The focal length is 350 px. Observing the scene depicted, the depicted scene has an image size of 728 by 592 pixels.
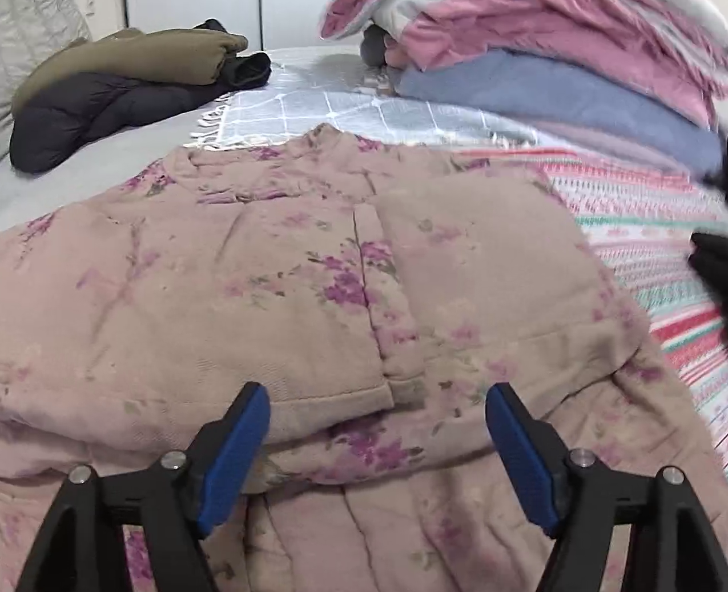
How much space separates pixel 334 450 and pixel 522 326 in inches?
4.37

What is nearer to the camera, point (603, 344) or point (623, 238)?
point (603, 344)

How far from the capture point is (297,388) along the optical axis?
0.402ft

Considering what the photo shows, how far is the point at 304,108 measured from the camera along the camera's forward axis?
463 millimetres

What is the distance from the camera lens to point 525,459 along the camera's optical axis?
7.3 centimetres

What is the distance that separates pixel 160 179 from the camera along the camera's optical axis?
0.262m

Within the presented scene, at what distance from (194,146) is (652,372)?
20.11 inches

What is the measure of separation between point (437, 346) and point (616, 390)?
0.108 m

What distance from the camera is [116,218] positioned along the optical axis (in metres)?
0.215

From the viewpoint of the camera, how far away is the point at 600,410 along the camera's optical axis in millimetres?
143

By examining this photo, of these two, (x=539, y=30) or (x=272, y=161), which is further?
(x=539, y=30)

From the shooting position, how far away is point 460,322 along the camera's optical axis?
16.6 centimetres

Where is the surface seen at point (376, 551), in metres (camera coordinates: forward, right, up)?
(0.104, 0.004, -0.094)

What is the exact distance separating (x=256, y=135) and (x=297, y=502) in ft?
1.353

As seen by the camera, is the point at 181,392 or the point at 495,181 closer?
the point at 181,392

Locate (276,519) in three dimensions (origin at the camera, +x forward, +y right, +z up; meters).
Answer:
(0.110, -0.034, -0.084)

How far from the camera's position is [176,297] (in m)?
0.148
